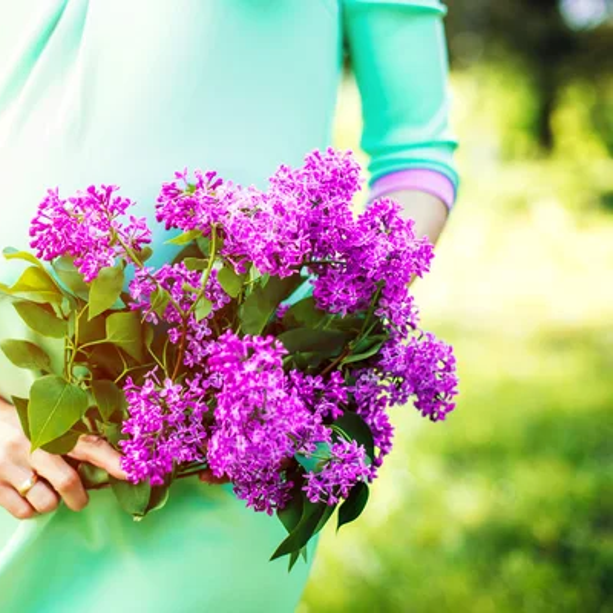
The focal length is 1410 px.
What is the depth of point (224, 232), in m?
1.17
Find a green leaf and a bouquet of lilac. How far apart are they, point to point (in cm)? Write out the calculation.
Green leaf: pixel (54, 408), depth ≈ 121.1 cm
Bouquet of lilac: pixel (232, 337), depth ≈ 110.0 cm
Offset in the image plane ≈ 15.9 cm
Depth offset = 121.1 - 110.0 = 11.1 cm
Straight-line distance = √(offset in the image plane² + depth offset²) = √(15.9² + 11.1²) = 19.4 cm
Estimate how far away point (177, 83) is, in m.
1.33
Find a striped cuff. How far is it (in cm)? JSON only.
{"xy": [417, 184], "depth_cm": 145.4}
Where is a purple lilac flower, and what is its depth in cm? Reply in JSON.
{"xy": [258, 419], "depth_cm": 110.2}
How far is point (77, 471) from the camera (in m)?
1.35
